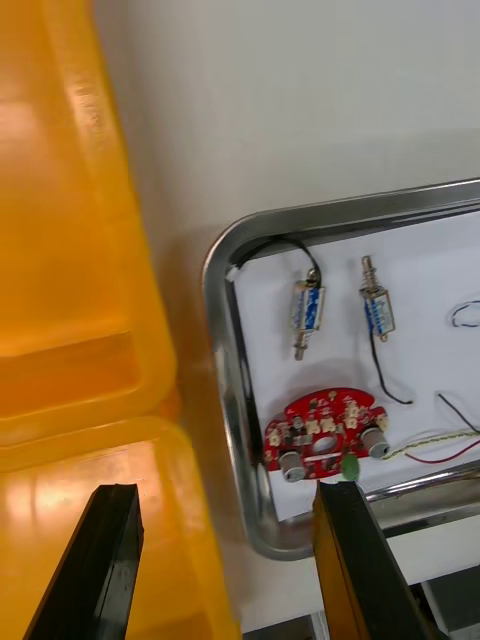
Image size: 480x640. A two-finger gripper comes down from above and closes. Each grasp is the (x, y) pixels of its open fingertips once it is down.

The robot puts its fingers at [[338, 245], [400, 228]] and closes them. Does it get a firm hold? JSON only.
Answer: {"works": false, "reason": "misses"}

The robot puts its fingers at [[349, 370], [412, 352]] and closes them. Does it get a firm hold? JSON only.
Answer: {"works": false, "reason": "misses"}

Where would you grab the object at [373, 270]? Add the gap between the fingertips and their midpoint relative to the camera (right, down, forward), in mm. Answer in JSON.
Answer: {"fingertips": [[348, 310], [401, 291]], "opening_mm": 38, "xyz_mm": [96, -6, 260]}

